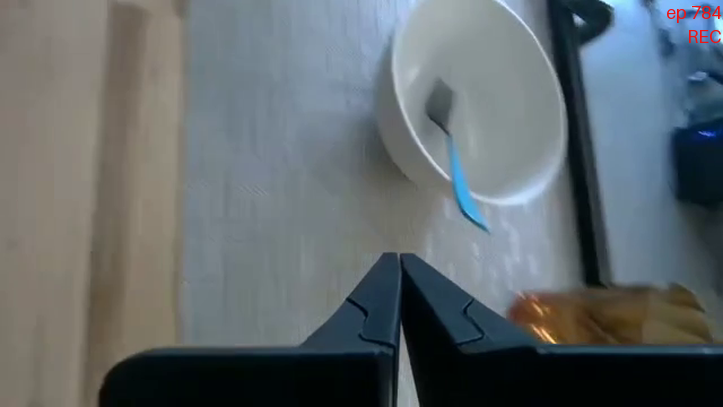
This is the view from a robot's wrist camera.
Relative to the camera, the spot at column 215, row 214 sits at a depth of 22.4 centimeters.
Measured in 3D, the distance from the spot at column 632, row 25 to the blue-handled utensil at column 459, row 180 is 279.3 centimeters.
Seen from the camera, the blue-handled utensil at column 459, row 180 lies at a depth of 22.1 centimeters.
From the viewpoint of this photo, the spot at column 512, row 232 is 33.6 centimeters away.
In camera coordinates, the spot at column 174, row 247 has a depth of 21.1 centimeters.
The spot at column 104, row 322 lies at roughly 19.1 centimeters from the camera.
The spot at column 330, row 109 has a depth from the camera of 26.9 centimeters.
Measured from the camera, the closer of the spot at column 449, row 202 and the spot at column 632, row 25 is the spot at column 449, row 202.
